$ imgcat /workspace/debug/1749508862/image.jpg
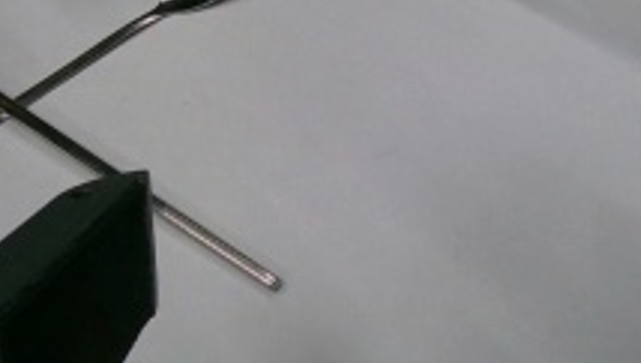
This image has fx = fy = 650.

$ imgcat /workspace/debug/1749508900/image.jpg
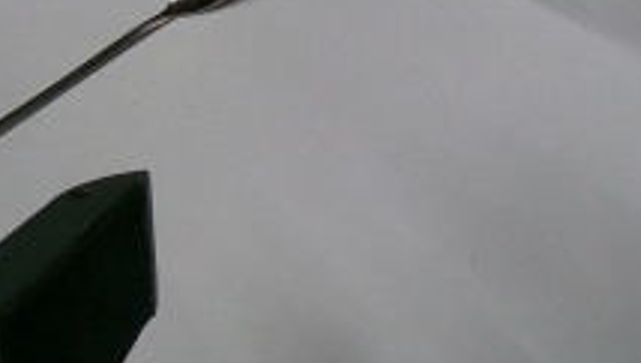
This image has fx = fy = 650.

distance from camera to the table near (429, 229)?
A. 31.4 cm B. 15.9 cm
B. 15.9 cm
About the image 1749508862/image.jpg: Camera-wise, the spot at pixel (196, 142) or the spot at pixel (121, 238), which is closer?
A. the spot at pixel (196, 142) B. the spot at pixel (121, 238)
B. the spot at pixel (121, 238)
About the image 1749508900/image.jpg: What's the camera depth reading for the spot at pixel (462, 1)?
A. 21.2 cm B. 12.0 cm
A. 21.2 cm
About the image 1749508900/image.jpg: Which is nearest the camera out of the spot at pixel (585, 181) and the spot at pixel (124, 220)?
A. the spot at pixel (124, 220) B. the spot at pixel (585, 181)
A. the spot at pixel (124, 220)
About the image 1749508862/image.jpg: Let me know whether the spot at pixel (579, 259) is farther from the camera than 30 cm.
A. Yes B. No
B. No
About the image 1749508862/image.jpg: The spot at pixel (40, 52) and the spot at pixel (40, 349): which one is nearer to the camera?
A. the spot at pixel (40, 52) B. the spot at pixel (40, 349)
B. the spot at pixel (40, 349)
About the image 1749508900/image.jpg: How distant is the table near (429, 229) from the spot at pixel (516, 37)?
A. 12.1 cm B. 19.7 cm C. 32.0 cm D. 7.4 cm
D. 7.4 cm
